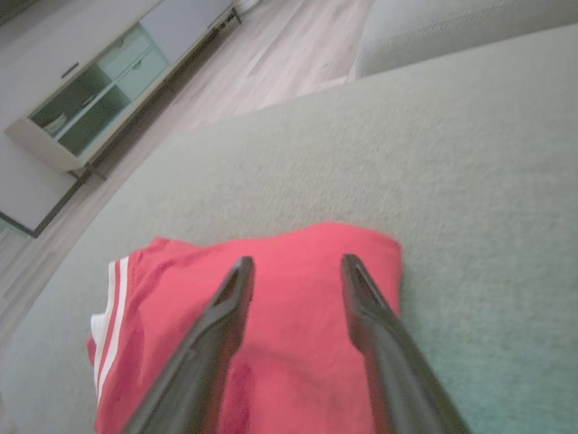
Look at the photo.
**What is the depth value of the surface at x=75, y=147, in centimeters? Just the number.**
185.2

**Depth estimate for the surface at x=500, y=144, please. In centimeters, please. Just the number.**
18.3

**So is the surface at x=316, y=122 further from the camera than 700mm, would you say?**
No

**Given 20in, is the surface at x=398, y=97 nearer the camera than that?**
Yes

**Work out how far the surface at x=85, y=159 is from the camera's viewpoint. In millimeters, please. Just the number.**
1831

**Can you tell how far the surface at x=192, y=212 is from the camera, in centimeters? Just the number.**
32.4

